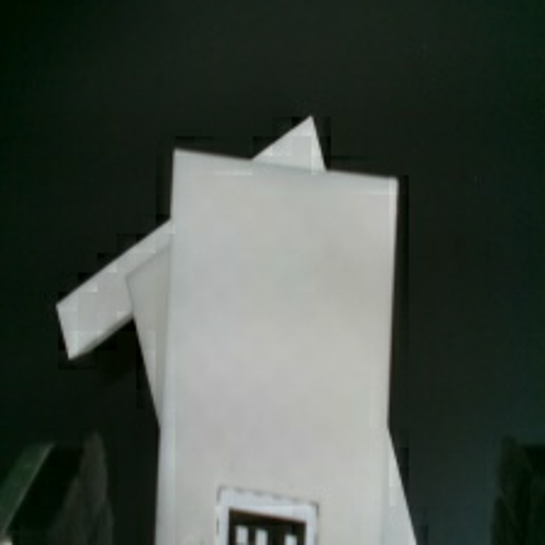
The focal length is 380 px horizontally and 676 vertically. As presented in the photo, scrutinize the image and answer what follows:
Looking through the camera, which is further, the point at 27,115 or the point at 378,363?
the point at 27,115

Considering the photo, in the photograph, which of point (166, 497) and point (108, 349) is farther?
point (108, 349)

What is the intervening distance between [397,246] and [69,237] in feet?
0.748

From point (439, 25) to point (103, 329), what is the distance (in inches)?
9.94

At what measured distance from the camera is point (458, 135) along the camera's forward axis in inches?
10.69

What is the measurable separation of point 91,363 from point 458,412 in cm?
25.5

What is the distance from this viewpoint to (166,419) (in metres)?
0.100

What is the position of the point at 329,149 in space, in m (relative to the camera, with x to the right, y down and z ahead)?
(0.037, -0.047, 0.270)

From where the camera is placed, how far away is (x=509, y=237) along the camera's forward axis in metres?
0.271

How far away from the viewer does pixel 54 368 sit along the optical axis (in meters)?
0.264

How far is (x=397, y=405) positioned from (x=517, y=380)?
8.4 centimetres

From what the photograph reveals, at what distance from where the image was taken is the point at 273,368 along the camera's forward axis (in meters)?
0.099

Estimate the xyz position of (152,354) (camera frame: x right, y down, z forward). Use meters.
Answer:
(-0.043, 0.017, 0.132)

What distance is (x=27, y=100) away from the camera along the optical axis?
0.265 m

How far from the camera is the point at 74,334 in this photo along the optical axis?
0.774 feet

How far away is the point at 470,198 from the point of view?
271 mm

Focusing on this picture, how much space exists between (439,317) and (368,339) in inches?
7.66

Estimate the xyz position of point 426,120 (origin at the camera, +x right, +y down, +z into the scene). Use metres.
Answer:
(0.106, -0.058, 0.271)

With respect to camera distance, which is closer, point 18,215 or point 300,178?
point 300,178

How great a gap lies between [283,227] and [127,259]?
0.167m

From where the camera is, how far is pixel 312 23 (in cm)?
27.0
